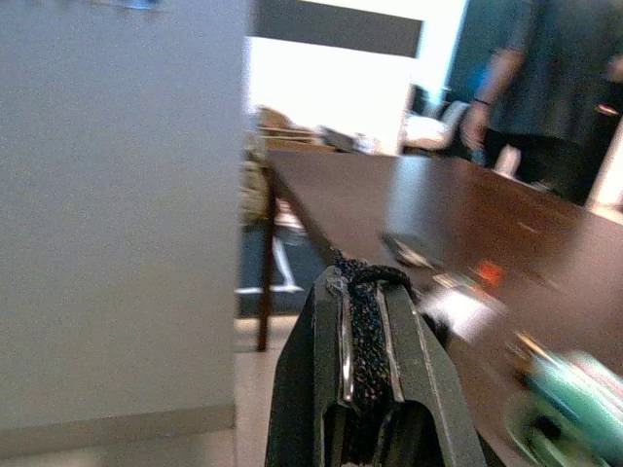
1. Depth reading at the surface at <361, 422>?
6.8 centimetres
2. Estimate how far from the lens the surface at <221, 169> is.
77.4 centimetres
3. I want to know how far the surface at <224, 188> is from the camera.
78.9 centimetres
4. What distance is there between the surface at <361, 422> and the surface at <239, 39>?
72.7 centimetres
5. Let me check the distance from the surface at <221, 169> to the surface at <267, 286>.
49.0 centimetres
6. Depth of the surface at <60, 443> from the viewer?
90.0 centimetres
7. Guess how far the surface at <372, 319> is from the lens.
8.0 centimetres
